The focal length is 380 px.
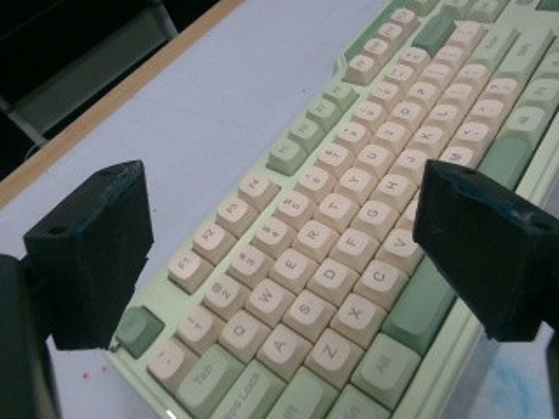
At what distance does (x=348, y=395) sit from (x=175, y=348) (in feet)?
0.25

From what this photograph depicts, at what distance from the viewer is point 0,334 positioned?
0.05m

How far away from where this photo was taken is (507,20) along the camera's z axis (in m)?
0.25

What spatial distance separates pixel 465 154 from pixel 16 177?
0.44 m

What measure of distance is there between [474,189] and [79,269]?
0.09 m

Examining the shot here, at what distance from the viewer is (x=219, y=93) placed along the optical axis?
1.181ft

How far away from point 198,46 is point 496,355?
423 mm

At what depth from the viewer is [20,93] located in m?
1.36

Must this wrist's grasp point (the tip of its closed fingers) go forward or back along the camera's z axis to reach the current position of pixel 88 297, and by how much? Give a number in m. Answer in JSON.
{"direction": "back", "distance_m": 0.034}

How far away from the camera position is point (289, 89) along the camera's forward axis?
327mm

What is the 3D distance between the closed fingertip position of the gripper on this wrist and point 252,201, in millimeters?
99

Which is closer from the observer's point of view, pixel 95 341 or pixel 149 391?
pixel 95 341

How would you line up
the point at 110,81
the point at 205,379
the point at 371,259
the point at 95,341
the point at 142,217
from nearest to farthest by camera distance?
1. the point at 95,341
2. the point at 142,217
3. the point at 205,379
4. the point at 371,259
5. the point at 110,81

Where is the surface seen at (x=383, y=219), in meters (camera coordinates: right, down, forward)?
(0.048, 0.005, 0.180)

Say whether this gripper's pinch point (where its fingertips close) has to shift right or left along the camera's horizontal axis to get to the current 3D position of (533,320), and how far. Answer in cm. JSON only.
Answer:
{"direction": "right", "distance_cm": 5.1}

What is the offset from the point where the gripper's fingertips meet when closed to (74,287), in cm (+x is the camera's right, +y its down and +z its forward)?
(-4.0, 2.0, -3.6)

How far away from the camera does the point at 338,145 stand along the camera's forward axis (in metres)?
0.21

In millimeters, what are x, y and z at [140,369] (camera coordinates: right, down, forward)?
(-63, 73, 170)

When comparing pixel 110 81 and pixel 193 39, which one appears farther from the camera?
pixel 110 81

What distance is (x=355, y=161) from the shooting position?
0.21 metres

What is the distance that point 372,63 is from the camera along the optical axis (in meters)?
0.25

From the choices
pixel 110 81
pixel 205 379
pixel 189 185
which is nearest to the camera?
pixel 205 379

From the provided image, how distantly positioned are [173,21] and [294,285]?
1835 mm

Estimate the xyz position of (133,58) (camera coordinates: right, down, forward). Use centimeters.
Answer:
(-64.9, -67.2, 165.6)

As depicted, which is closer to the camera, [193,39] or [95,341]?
[95,341]

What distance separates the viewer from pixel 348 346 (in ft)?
0.48

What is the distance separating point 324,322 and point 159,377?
0.241ft
